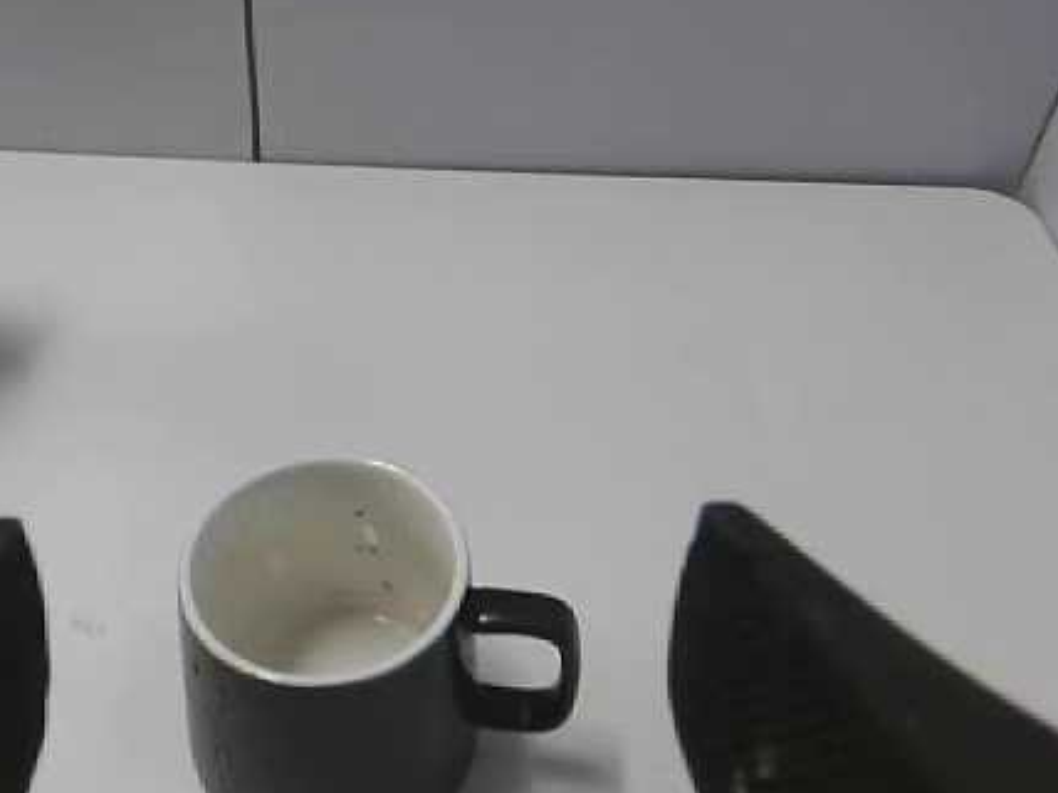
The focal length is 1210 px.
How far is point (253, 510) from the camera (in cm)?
35.1
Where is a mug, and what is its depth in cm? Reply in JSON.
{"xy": [332, 606], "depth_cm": 39.3}
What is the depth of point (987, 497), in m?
0.446
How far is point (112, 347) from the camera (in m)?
0.512
